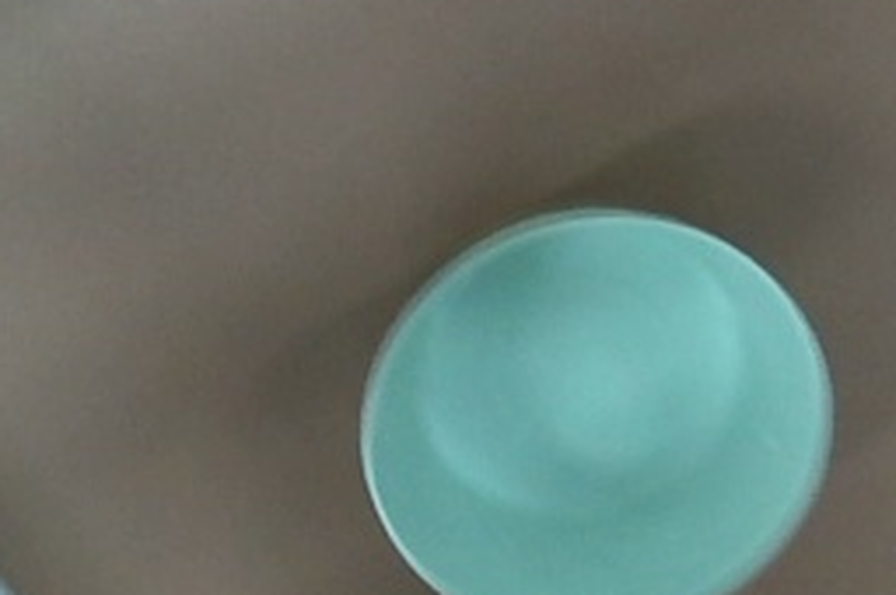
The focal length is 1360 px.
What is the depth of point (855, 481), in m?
0.38
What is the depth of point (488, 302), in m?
0.35
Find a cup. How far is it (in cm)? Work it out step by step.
Location: (596, 425)
Edges: (436, 585), (755, 266)
Size in pixels = √((755 - 436)² + (585 - 266)²) = 451 px
Physical size ≈ 11.4 cm
Depth = focal length · physical size / size in pixels = 1360 · 11.4 / 451 = 34.4 cm
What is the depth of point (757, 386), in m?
0.36
